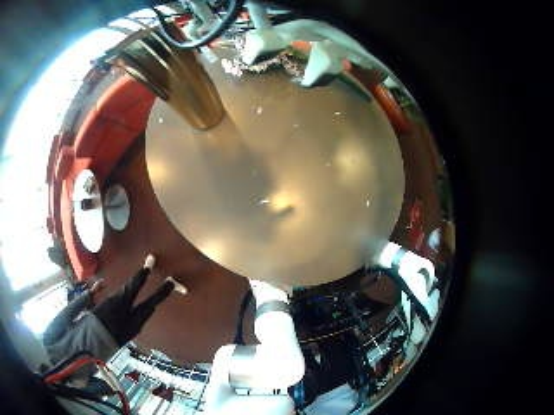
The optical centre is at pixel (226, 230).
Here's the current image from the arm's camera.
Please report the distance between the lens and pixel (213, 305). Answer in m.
Approximately 1.378 m
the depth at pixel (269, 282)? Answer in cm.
Approximately 33.2 cm
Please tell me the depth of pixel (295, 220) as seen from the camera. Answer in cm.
Approximately 28.2 cm
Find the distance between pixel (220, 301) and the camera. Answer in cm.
Approximately 134.6 cm
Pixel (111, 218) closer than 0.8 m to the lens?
No
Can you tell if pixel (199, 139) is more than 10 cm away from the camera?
Yes
